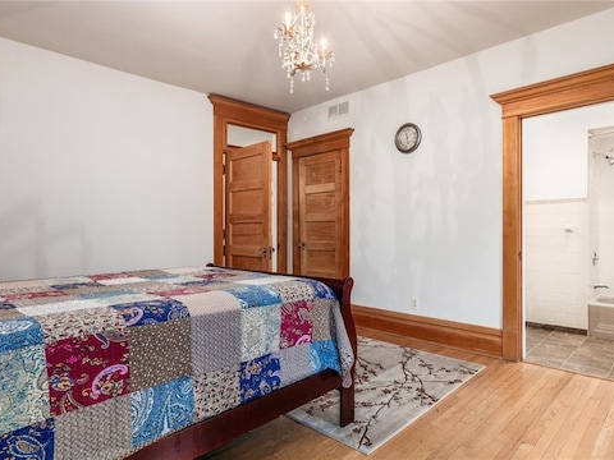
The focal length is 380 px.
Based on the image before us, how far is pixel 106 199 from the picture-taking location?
3.70 metres

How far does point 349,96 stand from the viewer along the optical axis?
4463 millimetres

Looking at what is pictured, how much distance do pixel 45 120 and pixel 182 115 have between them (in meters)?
1.29

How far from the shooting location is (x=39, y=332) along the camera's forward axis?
117 centimetres

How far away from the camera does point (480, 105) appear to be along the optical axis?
3.39 meters

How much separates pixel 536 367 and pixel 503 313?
1.53 feet

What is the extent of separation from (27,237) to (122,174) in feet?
3.17

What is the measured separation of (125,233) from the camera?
3817mm

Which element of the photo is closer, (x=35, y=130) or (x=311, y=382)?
(x=311, y=382)

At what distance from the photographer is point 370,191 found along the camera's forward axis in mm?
4271

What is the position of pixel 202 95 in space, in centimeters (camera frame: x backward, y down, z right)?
(-438, -154, -118)

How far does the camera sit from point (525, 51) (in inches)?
123

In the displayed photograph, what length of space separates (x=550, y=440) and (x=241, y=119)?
4.24 m

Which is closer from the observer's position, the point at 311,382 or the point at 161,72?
the point at 311,382

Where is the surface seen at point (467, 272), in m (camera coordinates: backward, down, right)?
(-3.48, 0.39, 1.47)

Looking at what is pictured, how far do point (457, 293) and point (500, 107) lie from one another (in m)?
1.69

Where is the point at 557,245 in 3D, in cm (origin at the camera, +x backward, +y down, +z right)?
(-432, 18, 287)

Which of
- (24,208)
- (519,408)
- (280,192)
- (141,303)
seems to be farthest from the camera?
(280,192)

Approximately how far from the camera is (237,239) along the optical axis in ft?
14.8

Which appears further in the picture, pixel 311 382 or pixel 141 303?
pixel 311 382

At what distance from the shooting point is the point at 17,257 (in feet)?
10.5

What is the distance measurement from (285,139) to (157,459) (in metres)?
4.36

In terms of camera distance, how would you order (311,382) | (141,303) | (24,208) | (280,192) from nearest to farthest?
1. (141,303)
2. (311,382)
3. (24,208)
4. (280,192)
